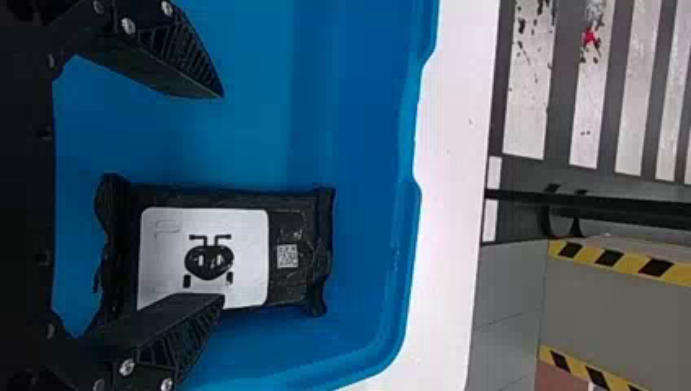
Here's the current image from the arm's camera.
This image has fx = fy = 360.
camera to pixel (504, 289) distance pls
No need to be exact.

73 inches.

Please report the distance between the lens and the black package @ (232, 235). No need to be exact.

8 inches.

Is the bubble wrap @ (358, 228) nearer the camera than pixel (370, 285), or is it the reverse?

This photo doesn't show any bubble wrap.

